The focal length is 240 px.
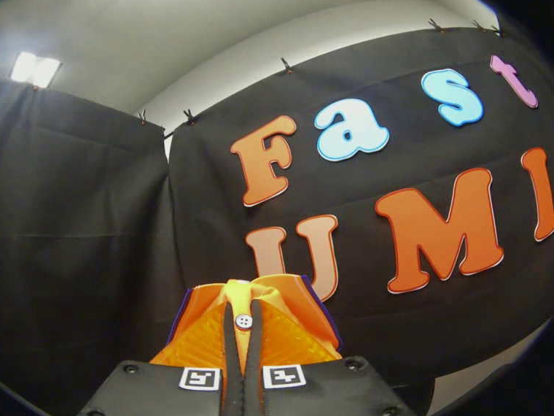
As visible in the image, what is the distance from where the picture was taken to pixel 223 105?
112.7cm

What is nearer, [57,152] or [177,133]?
[57,152]

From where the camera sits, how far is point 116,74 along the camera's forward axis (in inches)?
61.57

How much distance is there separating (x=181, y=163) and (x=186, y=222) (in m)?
0.372

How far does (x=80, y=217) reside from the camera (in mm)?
595

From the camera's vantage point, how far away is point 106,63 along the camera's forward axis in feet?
4.380

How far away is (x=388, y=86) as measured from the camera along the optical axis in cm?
73.1

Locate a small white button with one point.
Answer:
(243, 321)

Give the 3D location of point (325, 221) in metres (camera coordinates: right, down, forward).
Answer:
(0.168, 0.053, 0.800)

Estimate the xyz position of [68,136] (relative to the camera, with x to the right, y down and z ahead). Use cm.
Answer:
(-64.5, -25.9, 48.0)

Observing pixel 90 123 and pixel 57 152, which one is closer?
pixel 57 152

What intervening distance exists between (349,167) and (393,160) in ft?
0.540

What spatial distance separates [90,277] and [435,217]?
1185 millimetres

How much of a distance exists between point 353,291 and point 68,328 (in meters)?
0.993

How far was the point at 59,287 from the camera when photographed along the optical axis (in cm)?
46.0

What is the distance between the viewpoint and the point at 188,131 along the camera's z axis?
47.10 inches

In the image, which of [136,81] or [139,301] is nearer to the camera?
[139,301]

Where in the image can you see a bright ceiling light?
[35,68]

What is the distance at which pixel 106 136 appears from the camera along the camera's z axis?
665 millimetres
